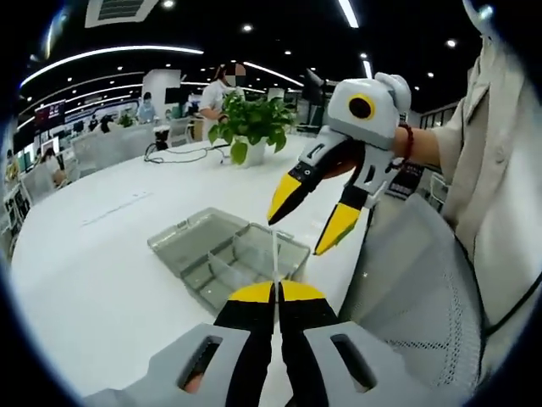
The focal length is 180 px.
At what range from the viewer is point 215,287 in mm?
234

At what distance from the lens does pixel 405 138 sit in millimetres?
194

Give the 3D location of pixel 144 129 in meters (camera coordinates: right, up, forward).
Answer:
(-0.851, 0.479, 0.857)

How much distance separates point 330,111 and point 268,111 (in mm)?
541

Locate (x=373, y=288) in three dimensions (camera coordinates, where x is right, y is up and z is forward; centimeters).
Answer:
(15.4, -13.4, 22.5)

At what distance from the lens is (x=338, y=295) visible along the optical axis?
0.785 ft

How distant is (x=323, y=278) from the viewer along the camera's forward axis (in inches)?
10.65

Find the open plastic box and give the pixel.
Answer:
(254, 242)

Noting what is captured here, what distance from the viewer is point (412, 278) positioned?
0.167m

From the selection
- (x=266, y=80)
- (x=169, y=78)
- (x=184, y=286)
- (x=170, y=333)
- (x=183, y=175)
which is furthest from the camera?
(x=266, y=80)

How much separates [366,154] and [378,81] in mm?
88

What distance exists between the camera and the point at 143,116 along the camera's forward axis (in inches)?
100.78

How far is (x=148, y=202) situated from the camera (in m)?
0.416

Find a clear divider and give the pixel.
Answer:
[275, 252]

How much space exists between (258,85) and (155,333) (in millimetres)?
6002

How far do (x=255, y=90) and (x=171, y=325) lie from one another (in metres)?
5.931

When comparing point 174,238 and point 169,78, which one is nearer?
point 174,238

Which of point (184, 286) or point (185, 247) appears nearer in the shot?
point (184, 286)

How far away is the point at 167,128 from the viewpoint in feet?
7.641
